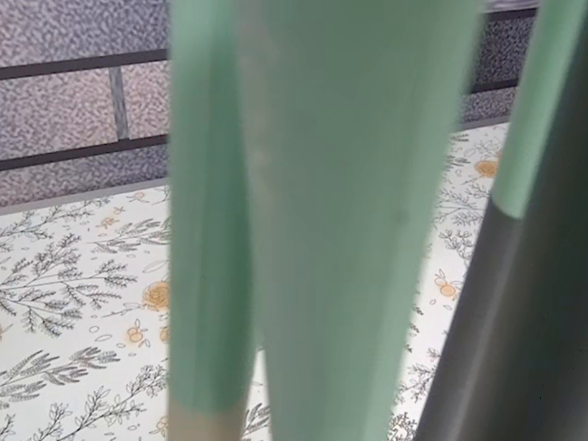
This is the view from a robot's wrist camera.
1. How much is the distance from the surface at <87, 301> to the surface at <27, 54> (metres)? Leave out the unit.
0.203
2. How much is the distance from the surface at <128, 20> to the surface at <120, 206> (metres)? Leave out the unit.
0.154
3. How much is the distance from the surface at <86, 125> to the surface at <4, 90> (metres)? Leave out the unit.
0.075
